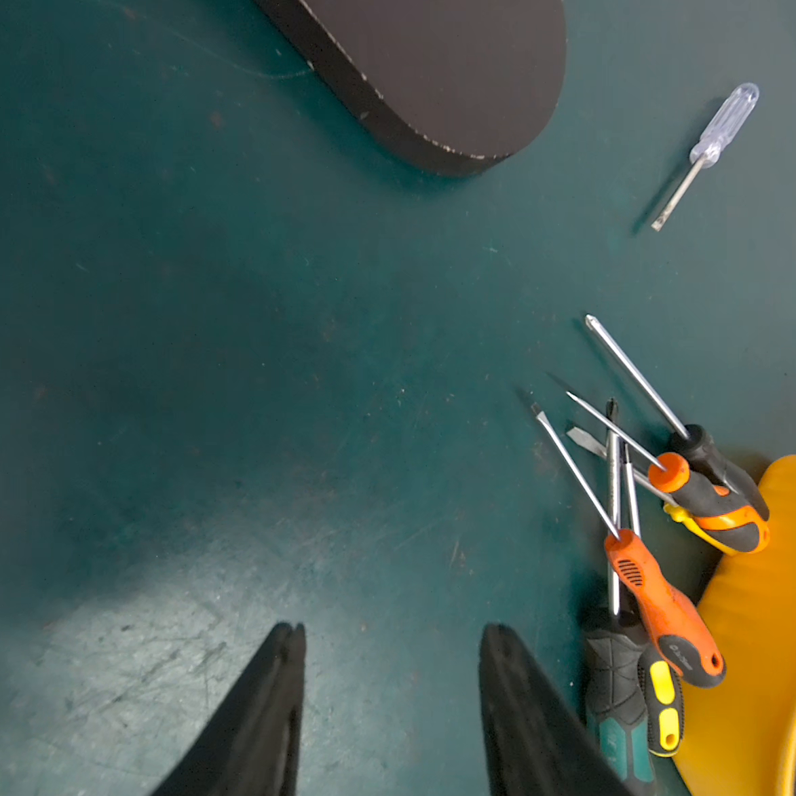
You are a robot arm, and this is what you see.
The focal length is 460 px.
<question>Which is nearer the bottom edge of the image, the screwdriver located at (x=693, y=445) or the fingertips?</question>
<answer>The fingertips.</answer>
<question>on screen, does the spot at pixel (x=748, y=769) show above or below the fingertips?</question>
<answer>Below.</answer>
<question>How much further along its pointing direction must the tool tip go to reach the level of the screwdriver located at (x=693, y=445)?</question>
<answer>About 15 centimetres.</answer>
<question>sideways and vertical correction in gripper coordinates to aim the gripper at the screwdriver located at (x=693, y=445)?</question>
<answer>Right by 17 centimetres; down by 5 centimetres.</answer>
